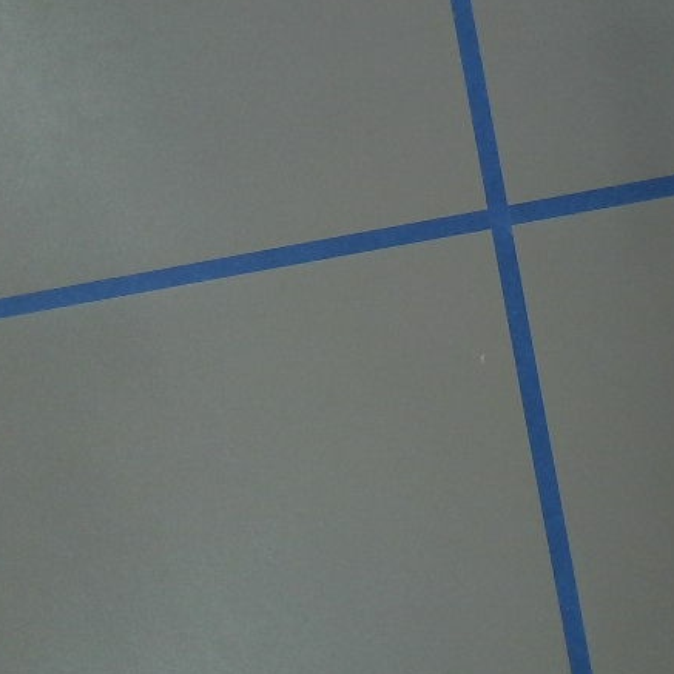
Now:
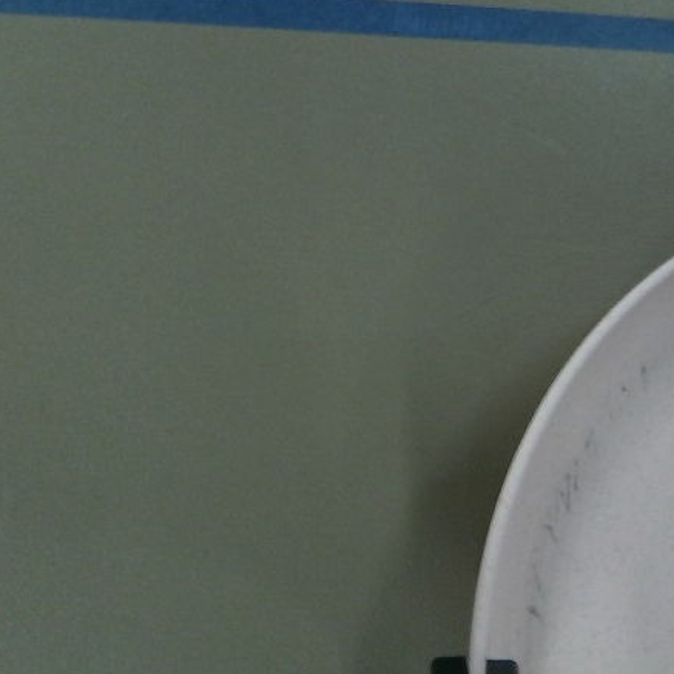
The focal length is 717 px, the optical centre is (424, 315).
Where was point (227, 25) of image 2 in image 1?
[649, 199]
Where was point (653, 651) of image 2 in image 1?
out of view
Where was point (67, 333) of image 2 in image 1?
[605, 368]
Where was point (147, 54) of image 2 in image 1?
[614, 224]
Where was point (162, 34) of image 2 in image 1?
[619, 212]
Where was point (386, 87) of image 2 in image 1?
out of view
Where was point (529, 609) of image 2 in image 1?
out of view
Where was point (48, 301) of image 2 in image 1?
[593, 354]
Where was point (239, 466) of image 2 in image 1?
out of view
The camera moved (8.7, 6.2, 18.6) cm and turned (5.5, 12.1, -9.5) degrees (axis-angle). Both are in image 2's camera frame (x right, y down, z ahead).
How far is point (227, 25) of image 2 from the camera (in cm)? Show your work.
Match in image 1: (649, 199)
Lens distortion: small
Corrected for the turn = (649, 199) rotated by (-5.5, -12.1, 9.5) degrees = (500, 297)
Shift in x = 500 - 227 = 273 px
Pixels from centre = 500 - 424 = 76 px
Depth = (focal length · move right - pixels from centre · move ahead) / shift = (717 · 8.7 - 76 · 18.6) / 273 = (6237.9 - 1413.6) / 273 = 4824.3 / 273 = 17.7 cm
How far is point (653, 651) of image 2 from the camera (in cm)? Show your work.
Match in image 1: out of view, so can't triangulate
Depth by eye ≈ 16.6 cm
